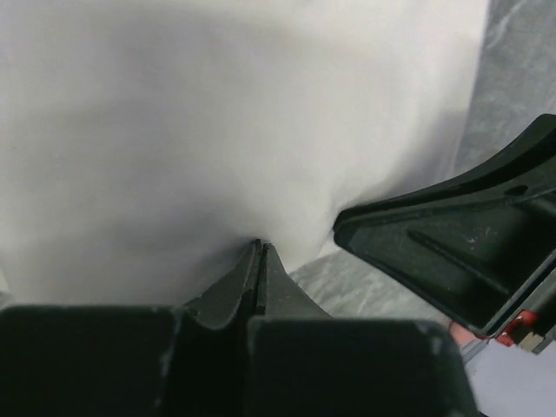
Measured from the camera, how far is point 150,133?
0.126 metres

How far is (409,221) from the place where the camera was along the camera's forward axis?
6.20 inches

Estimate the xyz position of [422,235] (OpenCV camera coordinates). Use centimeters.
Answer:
(6.8, 1.2, 15.7)

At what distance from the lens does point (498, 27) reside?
10.69 inches

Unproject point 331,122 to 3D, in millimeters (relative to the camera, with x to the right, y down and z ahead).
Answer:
(27, -44, 170)

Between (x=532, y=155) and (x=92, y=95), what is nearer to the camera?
(x=92, y=95)

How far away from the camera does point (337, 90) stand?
166 mm

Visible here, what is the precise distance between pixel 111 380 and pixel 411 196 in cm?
16.2

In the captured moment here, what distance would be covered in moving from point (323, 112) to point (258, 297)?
0.108 meters

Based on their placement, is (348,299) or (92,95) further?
(348,299)

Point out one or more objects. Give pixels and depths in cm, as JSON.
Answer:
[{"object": "white cloth", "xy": [218, 130], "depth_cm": 14.0}]

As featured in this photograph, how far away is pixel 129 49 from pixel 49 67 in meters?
0.025

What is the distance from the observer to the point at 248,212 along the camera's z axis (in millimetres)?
161

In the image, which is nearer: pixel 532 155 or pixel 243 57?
pixel 243 57

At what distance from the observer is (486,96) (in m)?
0.302

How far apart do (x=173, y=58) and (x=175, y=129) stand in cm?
2.5

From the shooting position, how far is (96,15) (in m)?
0.102

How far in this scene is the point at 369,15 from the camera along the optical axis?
6.29 inches
